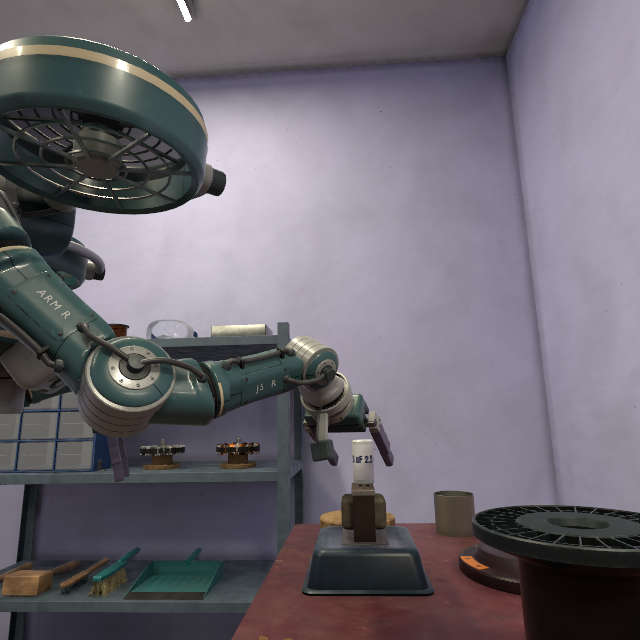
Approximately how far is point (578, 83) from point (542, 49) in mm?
365

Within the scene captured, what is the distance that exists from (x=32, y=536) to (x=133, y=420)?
1.847m

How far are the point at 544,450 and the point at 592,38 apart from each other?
4.561 ft

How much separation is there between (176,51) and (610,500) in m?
2.386

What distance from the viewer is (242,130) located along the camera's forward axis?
2157 millimetres

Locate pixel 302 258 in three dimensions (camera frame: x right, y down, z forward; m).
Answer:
(-0.075, -0.263, 2.008)

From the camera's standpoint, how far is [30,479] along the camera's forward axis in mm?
1467

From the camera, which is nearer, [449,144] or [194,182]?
[194,182]

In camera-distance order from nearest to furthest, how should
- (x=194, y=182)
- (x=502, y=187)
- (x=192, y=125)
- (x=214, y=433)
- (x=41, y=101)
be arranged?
(x=41, y=101)
(x=192, y=125)
(x=194, y=182)
(x=214, y=433)
(x=502, y=187)

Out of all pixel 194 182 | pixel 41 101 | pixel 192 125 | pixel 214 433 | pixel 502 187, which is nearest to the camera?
pixel 41 101

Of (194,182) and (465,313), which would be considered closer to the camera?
(194,182)

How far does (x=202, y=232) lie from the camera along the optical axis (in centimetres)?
206.5

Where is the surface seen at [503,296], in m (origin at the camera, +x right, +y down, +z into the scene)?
(0.749, -0.096, 1.914)

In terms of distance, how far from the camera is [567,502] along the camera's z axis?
65.76 inches

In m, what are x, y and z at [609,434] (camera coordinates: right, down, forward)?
(0.853, 0.337, 1.381)

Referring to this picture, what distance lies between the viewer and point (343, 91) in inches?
85.13

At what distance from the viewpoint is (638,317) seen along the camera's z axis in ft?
4.015

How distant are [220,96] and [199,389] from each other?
2091mm

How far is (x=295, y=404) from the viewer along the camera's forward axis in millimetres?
1869

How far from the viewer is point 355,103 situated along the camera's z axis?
2145 mm

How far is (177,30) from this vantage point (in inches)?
77.54

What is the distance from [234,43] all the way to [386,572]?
214.2 cm
